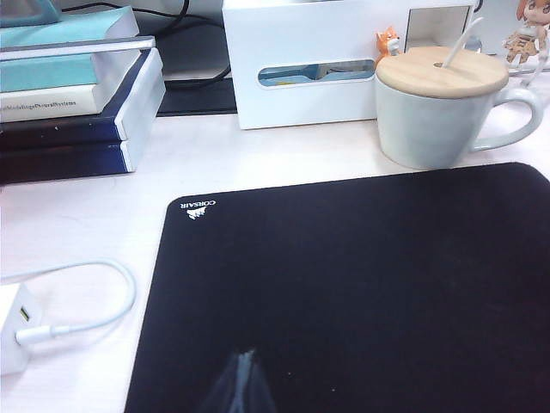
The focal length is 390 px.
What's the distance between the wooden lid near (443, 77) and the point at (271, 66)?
Approx. 158 millimeters

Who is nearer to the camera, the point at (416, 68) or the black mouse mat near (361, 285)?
The black mouse mat near (361, 285)

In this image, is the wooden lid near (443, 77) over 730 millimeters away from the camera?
No

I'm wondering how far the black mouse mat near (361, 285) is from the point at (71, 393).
Approx. 175 millimeters

